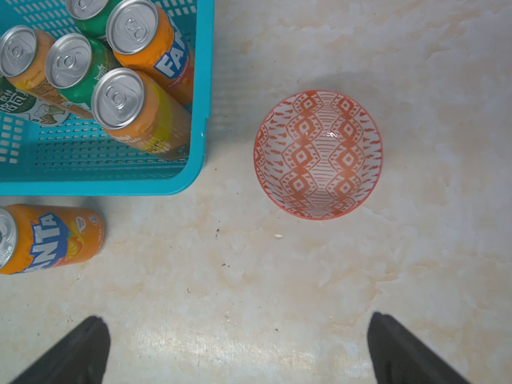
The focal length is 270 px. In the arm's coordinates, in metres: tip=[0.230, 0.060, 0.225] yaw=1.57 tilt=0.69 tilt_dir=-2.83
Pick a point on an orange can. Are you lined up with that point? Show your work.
Orange can: pixel (25, 237)
Spot straight below the gripper: (289, 250)
Gap right in the picture ≈ -0.235 m
Gap up in the picture ≈ 0.015 m
Picture right, in the arm's axes = (cos(yaw), sin(yaw)) = (cos(1.57), sin(1.57)) = (0.001, 1.000)
Picture up, in the arm's axes = (-sin(yaw), cos(yaw)) = (-1.000, 0.001)
Move = gap right × picture right + gap up × picture up = -0.235 × (0.001, 1.000) + 0.015 × (-1.000, 0.001) = (-0.015, -0.235) m
New position = tip + move = (0.230, 0.060) + (-0.015, -0.235) = (0.215, -0.175) m
Distance to move = √((-0.015)² + (-0.235)²) = 0.235 m
Lined up (within 0.02 m)? 0.235 ≥ 0.02, so no
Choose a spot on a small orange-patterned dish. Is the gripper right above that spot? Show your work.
Small orange-patterned dish: pixel (316, 150)
Spot straight below the gripper: (289, 250)
Gap right in the picture ≈ 0.034 m
Gap up in the picture ≈ 0.100 m
Picture right, in the arm's axes = (cos(yaw), sin(yaw)) = (cos(1.57), sin(1.57)) = (0.001, 1.000)
Picture up, in the arm's axes = (-sin(yaw), cos(yaw)) = (-1.000, 0.001)
Move = gap right × picture right + gap up × picture up = 0.034 × (0.001, 1.000) + 0.100 × (-1.000, 0.001) = (-0.100, 0.034) m
New position = tip + move = (0.230, 0.060) + (-0.100, 0.034) = (0.130, 0.094) m
Distance to move = √((-0.100)² + 0.034²) = 0.106 m
Lined up (within 0.02 m)? 0.106 ≥ 0.02, so no
